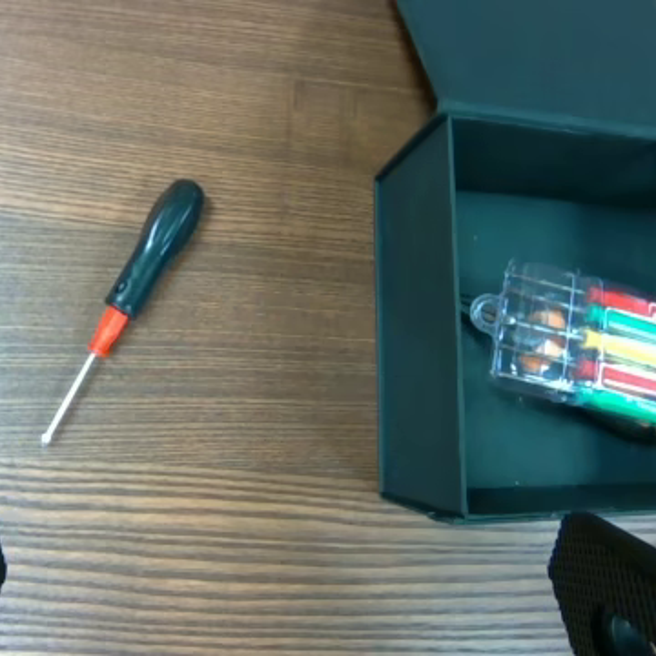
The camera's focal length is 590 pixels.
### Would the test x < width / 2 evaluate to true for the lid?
No.

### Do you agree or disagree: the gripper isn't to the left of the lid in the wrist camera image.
Disagree.

